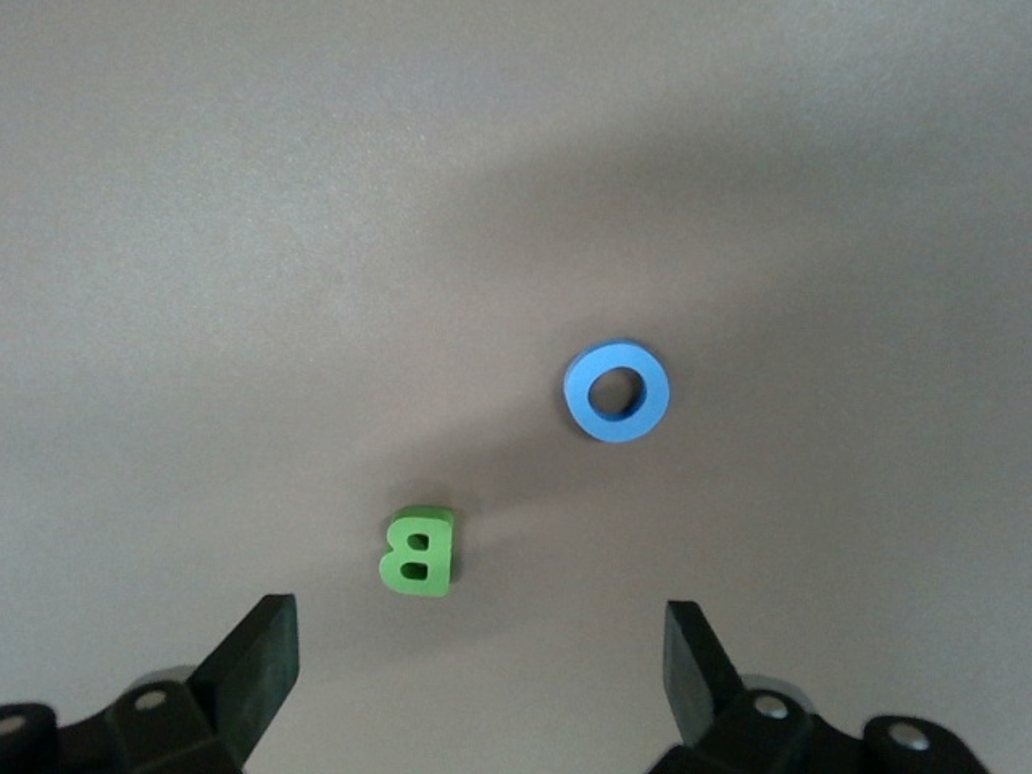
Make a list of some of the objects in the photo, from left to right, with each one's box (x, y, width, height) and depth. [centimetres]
1. green letter B: [379, 506, 74, 91], 21.9 cm
2. blue ring: [564, 339, 107, 104], 20.0 cm

